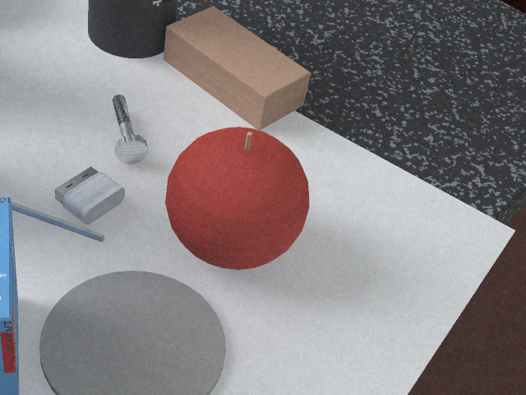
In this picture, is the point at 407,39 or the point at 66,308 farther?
the point at 407,39

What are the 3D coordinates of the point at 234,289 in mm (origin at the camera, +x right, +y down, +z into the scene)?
(-15, 49, 462)

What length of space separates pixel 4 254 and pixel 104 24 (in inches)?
10.01

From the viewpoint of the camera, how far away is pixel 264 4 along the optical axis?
2.183 feet

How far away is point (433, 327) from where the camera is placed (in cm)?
46.4

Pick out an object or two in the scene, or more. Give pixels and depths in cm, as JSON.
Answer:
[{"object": "plug", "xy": [89, 195], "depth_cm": 47.7}, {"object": "coaster", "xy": [132, 338], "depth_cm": 42.5}]

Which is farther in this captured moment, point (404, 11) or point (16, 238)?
point (404, 11)

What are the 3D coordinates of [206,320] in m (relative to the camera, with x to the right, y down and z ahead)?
(-0.028, 0.062, 0.439)

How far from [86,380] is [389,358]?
0.152 m

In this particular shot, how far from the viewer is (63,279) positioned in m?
0.449

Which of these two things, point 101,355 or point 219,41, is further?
point 219,41

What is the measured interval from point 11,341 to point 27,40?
292 millimetres

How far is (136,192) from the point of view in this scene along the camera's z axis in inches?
19.74

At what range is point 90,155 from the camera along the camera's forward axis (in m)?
0.517

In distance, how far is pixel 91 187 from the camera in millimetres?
481

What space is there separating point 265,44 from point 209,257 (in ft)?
0.622

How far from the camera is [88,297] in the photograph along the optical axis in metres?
0.438

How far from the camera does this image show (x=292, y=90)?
0.557 meters
